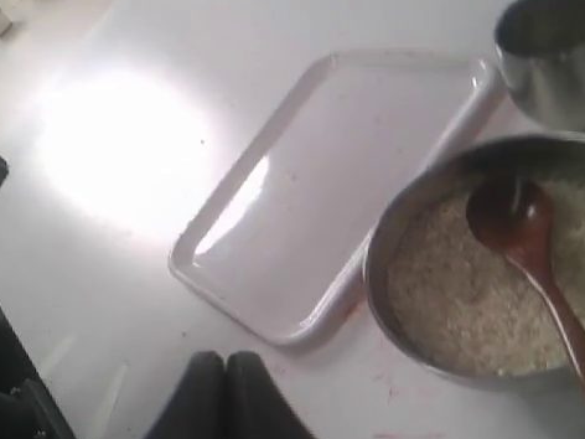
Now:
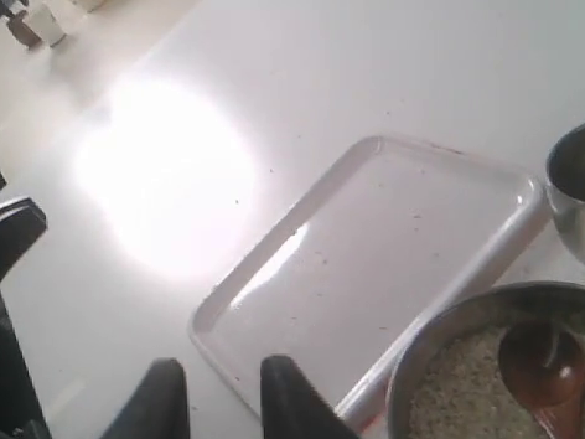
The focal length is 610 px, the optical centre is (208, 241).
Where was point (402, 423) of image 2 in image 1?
[381, 292]
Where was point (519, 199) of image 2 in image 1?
[474, 82]
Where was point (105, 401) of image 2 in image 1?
[97, 347]
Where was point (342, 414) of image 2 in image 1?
[327, 309]
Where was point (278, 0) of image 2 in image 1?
out of view
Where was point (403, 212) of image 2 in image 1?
[363, 118]
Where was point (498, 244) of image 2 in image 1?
[457, 127]
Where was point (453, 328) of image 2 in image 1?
[419, 197]
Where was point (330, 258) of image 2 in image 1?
[298, 174]
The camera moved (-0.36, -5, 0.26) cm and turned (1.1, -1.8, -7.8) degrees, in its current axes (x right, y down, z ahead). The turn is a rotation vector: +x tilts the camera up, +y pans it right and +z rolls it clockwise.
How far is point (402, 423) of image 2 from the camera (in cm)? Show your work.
In image 1: (381, 292)
Lens distortion: small
Corrected for the turn = (381, 292) rotated by (-1.1, 1.8, 7.8) degrees = (393, 329)
Parallax in y = 329 - 423 = -94 px
Pixels from centre = 329 - 241 = 88 px
Depth = (focal length × move down - pixels from centre × move ahead) / parallax = (610 × (-5) - 88 × 0.26) / (-94) = (-3050 - 22.88) / (-94) = -3072.88 / (-94) = 32.7 cm
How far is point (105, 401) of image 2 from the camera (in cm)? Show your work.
In image 1: (97, 347)
Lens distortion: small
Corrected for the turn = (97, 347) rotated by (-1.1, 1.8, 7.8) degrees = (102, 344)
Parallax in y = 344 - 401 = -57 px
Pixels from centre = 344 - 241 = 103 px
Depth = (focal length × move down - pixels from centre × move ahead) / parallax = (610 × (-5) - 103 × 0.26) / (-57) = (-3050 - 26.78) / (-57) = -3076.78 / (-57) = 54.0 cm
